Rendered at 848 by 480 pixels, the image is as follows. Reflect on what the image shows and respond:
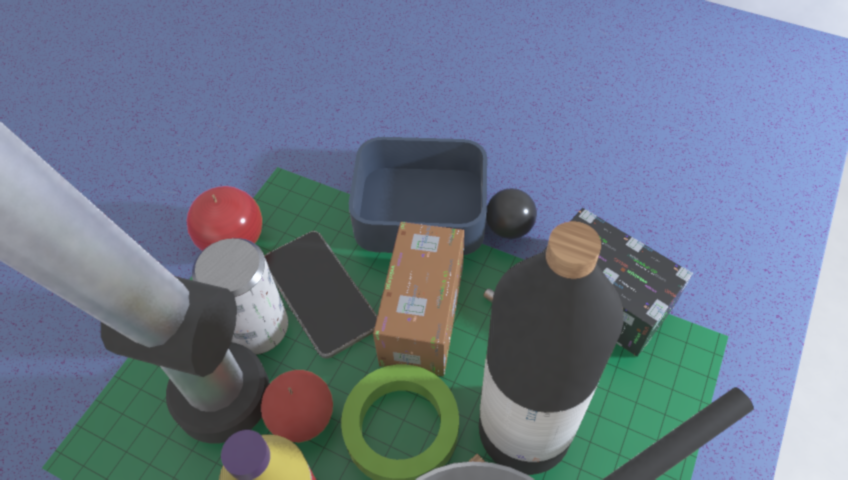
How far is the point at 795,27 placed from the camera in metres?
0.981

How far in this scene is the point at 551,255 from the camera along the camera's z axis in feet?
1.330

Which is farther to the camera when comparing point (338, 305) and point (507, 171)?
point (507, 171)

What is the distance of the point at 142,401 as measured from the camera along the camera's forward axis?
2.248 feet

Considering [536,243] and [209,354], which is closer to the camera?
[209,354]

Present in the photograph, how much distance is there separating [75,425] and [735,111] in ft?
2.765

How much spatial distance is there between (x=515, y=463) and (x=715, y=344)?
0.250 metres

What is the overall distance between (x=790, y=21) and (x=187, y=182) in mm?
855

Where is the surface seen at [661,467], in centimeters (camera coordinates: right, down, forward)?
(18.2, 17.4, 53.1)

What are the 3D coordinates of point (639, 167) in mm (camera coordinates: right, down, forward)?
(261, -88, 842)

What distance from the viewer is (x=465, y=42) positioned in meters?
0.981

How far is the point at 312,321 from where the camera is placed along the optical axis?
2.369 feet

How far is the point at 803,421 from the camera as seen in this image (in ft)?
4.387

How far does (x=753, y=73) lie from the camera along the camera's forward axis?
930 mm

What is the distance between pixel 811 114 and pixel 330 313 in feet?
2.154

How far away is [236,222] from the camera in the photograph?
0.731 m

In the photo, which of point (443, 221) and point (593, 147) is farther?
point (593, 147)
